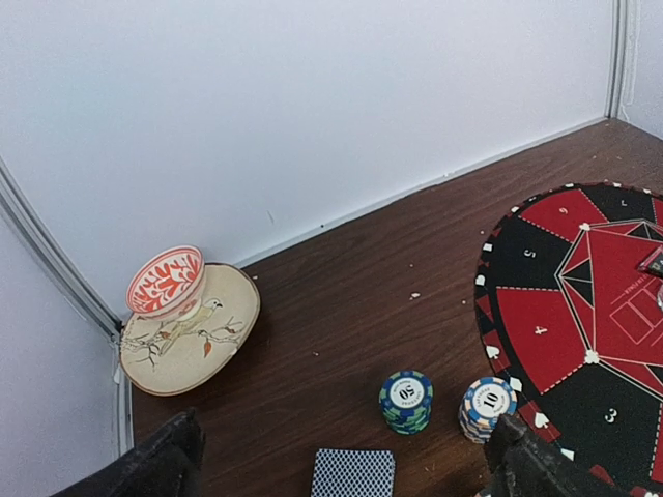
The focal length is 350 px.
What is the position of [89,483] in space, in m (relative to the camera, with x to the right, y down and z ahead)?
(-0.054, 0.048, 0.050)

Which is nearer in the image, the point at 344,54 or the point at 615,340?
the point at 615,340

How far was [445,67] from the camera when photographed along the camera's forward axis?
0.457 meters

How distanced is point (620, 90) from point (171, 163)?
0.987 m

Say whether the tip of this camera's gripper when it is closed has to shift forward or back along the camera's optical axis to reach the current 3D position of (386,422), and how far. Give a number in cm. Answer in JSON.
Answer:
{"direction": "forward", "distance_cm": 18.9}

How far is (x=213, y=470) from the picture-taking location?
0.895ft

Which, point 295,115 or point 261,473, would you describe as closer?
point 261,473

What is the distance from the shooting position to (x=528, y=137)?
1.975 ft

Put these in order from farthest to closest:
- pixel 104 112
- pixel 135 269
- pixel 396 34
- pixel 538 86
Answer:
pixel 538 86 > pixel 135 269 > pixel 396 34 > pixel 104 112

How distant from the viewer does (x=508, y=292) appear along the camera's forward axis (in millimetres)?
354

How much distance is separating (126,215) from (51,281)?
0.147 m

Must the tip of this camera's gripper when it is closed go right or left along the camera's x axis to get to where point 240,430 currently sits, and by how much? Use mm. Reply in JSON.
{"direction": "left", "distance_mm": 98}

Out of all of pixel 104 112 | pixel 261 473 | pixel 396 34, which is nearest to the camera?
pixel 261 473

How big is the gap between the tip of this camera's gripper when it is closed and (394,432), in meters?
0.211

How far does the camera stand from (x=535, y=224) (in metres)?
0.424

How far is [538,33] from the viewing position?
47.4 cm

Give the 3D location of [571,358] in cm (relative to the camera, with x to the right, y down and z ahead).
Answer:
(22.2, 9.6, 27.8)

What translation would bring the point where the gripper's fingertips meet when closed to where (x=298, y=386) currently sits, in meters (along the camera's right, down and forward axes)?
(-0.043, 0.074, 0.235)

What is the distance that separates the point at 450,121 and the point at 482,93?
0.081 meters

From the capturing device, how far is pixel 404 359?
0.328 m

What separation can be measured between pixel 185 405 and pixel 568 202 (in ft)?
1.879

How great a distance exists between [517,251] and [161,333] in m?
0.463

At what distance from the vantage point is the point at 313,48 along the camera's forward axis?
1.237 feet

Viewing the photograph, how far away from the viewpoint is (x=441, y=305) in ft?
1.199

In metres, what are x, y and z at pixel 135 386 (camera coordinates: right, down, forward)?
(-0.256, 0.159, 0.363)

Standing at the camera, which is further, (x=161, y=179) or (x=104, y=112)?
(x=161, y=179)

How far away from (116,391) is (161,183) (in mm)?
292
